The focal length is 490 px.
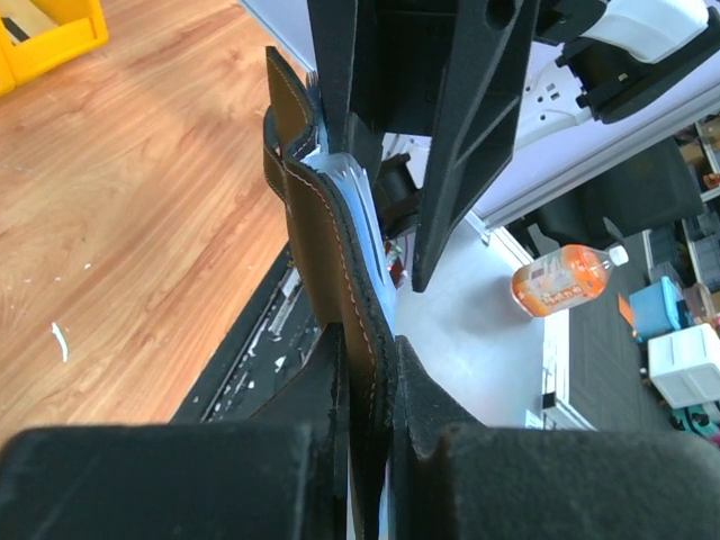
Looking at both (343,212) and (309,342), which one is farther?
(309,342)

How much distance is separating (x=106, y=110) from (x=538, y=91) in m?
0.443

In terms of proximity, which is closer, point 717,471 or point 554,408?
point 717,471

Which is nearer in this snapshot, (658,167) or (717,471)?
(717,471)

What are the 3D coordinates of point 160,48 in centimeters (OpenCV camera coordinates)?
(-23.9, -26.5, 59.0)

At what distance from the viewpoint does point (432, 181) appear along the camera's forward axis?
141 mm

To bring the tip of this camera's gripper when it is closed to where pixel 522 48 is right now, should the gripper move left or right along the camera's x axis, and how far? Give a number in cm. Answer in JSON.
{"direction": "right", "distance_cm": 4.9}

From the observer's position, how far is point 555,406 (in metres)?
0.823

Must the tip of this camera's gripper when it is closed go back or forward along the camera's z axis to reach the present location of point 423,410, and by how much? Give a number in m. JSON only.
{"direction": "back", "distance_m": 0.065}

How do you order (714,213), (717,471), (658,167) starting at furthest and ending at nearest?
1. (714,213)
2. (658,167)
3. (717,471)

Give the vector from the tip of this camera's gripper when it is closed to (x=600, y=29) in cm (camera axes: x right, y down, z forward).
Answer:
(16.9, -19.3, 19.5)

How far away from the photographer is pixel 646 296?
3.920 metres

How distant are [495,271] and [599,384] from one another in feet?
8.250

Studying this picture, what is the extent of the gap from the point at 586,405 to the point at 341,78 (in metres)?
3.052

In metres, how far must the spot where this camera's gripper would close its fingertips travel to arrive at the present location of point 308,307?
0.437

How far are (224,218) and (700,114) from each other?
70.1 cm

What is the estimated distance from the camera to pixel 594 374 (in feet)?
9.805

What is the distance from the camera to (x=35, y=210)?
0.424 m

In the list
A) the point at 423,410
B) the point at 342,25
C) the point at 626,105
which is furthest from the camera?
the point at 626,105

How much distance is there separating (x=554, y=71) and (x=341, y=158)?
0.423 meters

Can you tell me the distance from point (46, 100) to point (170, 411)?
317 millimetres

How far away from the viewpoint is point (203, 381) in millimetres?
462

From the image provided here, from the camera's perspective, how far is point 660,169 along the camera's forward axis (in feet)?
7.703

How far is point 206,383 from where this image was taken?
46.4 centimetres

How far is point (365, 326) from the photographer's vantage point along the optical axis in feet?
0.368

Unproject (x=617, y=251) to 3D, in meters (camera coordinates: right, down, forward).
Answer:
(0.440, -0.031, 0.814)

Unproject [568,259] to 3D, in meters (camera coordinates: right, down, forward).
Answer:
(0.368, -0.018, 0.843)
